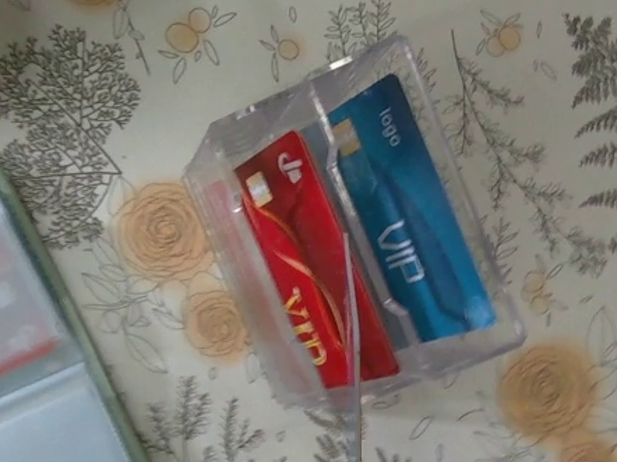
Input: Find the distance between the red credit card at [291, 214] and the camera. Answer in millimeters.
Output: 187 mm.
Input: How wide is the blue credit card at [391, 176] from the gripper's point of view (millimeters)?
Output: 28 mm.
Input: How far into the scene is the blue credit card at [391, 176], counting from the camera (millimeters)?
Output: 174 mm.
